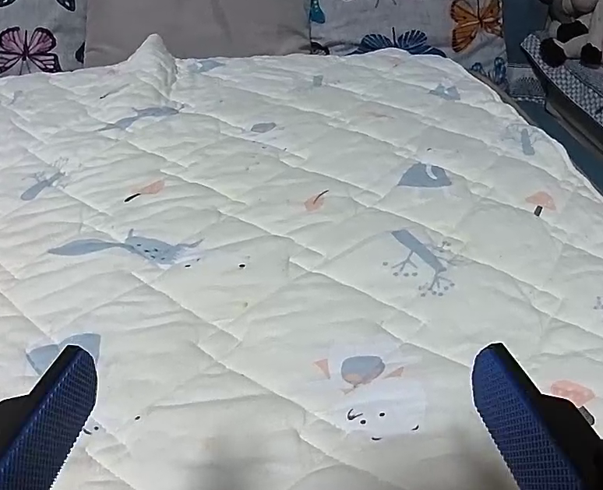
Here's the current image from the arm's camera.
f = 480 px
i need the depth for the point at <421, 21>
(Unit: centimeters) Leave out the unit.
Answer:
110.4
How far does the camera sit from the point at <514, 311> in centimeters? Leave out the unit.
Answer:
26.4
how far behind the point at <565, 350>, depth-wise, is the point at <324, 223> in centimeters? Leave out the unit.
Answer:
8.4
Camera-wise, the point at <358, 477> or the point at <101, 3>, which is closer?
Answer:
point at <358, 477>
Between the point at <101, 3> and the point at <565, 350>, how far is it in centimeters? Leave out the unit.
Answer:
122.8
